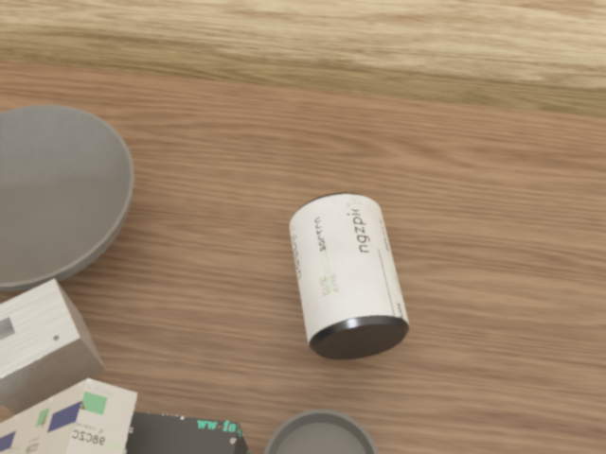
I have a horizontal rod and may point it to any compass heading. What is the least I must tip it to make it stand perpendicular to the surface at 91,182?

Approximately 55 deg.

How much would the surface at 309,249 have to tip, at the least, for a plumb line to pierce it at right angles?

Approximately 47 deg.

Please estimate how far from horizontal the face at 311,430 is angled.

Approximately 0 deg.

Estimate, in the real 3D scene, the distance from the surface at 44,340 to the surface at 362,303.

Approximately 21.9 centimetres.

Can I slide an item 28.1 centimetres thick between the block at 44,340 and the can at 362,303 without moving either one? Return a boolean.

False

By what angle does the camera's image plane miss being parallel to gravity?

Approximately 59 deg.

